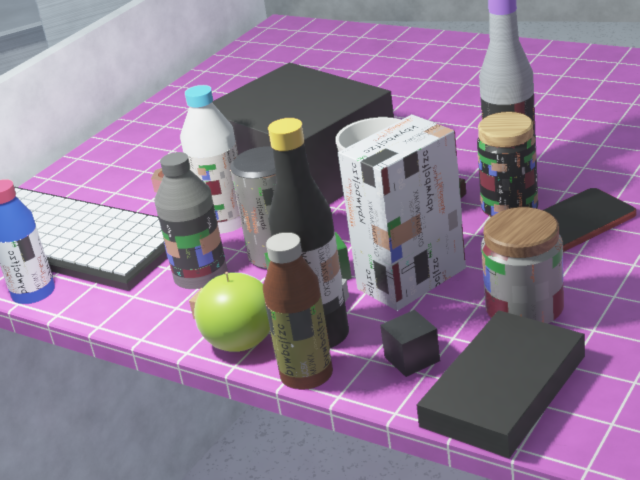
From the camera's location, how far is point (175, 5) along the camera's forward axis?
1736mm

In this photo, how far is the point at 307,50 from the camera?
176.2cm

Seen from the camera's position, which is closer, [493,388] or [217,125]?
[493,388]

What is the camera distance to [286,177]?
1017 millimetres

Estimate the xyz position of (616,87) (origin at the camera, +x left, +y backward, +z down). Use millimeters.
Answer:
(-397, -1505, -204)

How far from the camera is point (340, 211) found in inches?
52.14

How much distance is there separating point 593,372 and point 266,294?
0.30 metres

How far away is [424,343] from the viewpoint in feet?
3.42

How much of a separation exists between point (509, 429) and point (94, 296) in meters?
0.52

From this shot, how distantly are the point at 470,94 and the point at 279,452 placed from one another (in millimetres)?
788

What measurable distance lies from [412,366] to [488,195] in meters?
0.28

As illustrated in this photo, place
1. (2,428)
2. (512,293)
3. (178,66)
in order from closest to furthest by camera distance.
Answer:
(512,293) < (2,428) < (178,66)

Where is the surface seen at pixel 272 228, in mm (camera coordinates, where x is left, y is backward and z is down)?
(44, -1044, -11)

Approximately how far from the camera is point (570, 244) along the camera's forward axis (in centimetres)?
118.8

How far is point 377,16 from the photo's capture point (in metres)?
3.71

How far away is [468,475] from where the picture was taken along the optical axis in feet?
6.21

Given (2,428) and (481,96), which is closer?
(481,96)
